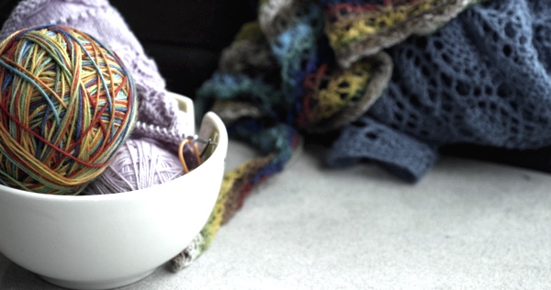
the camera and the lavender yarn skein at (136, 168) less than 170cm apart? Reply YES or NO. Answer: YES
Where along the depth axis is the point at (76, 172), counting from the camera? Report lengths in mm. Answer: 688
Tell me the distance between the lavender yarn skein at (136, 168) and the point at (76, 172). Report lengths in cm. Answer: 5.1
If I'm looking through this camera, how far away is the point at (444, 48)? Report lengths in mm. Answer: 887
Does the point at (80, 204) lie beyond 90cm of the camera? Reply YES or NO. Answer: NO
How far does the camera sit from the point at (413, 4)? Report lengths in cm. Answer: 86.2
